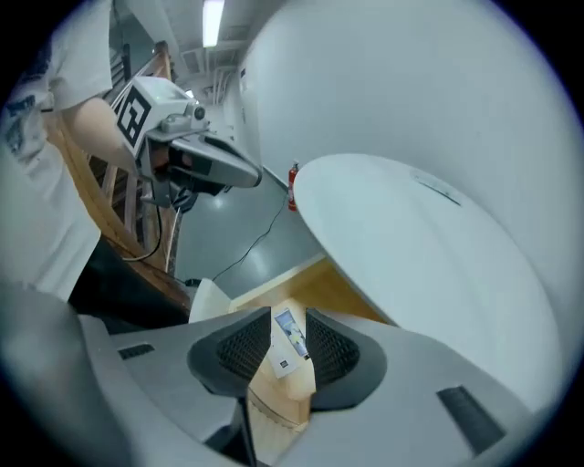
Depth comparison of pixel [254, 262] and pixel [336, 215]: the farther is pixel [254, 262].
Depth comparison of pixel [215, 253] and pixel [323, 158]: the farther is pixel [215, 253].
Depth comparison of pixel [370, 238] and pixel [263, 335]: the farther is pixel [370, 238].
The estimated depth of pixel [245, 233] from the camera is 120.3 cm.
